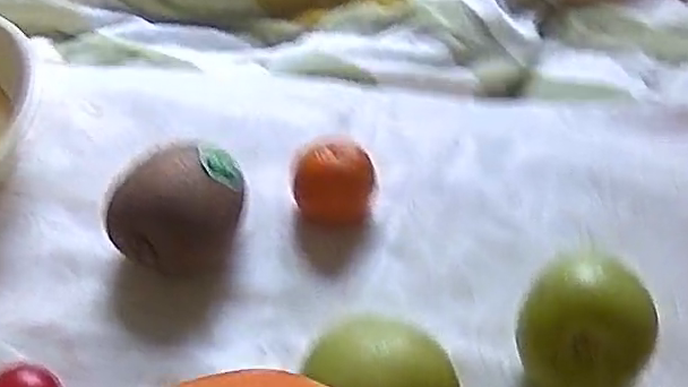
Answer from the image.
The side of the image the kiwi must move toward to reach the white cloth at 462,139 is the right.
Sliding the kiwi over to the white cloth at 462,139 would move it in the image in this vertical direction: up.
